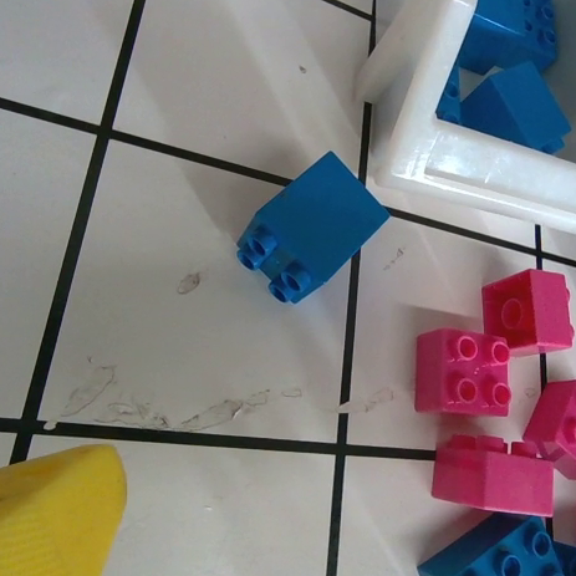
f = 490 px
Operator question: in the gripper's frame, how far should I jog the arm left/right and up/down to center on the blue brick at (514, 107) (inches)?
The alignment correction needed for the blue brick at (514, 107) in the gripper frame is 2.6 in to the right and 1.9 in up.
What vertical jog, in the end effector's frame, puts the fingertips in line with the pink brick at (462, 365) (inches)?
For the arm to point straight at the pink brick at (462, 365), its up/down shift in the gripper's own frame is 1.4 in down.
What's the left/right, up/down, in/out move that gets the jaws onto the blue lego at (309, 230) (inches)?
To get to the blue lego at (309, 230): 0.7 in to the left, 0.7 in up and 3.3 in forward.
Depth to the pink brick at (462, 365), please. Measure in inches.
Depth: 7.4 in.
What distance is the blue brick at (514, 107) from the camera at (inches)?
Approximately 8.5 in.
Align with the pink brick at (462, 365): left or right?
That's right.
